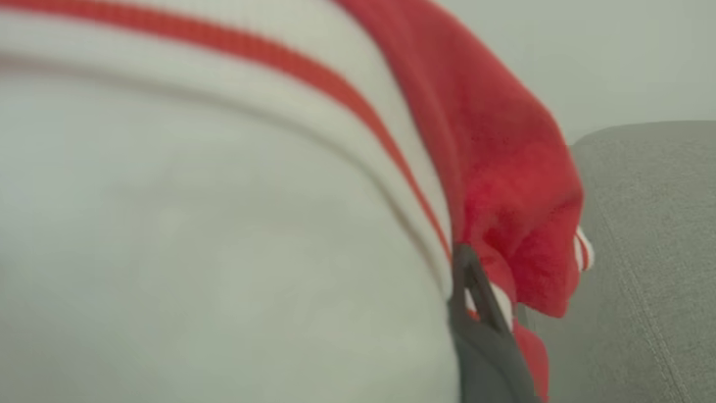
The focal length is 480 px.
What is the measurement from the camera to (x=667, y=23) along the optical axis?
0.485 m

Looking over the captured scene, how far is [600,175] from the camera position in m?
0.413

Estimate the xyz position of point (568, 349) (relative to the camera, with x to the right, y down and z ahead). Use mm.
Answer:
(168, 117, 357)

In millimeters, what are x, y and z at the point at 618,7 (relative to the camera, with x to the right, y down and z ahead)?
(272, -203, 488)

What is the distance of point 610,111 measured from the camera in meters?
0.549

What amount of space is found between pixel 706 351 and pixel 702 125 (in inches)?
11.70

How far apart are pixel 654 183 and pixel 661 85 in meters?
0.218

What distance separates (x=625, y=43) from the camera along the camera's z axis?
0.506 metres

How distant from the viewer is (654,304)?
28.4 centimetres

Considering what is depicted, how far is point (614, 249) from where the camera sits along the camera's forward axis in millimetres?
340

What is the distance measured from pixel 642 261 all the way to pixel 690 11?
0.323 metres

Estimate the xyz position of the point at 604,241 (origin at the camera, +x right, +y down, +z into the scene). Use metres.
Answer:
(0.193, 0.031, 0.354)

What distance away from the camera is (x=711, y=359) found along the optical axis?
0.236 metres

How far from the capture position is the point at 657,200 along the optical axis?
0.351 meters

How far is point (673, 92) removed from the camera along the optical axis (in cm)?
52.2
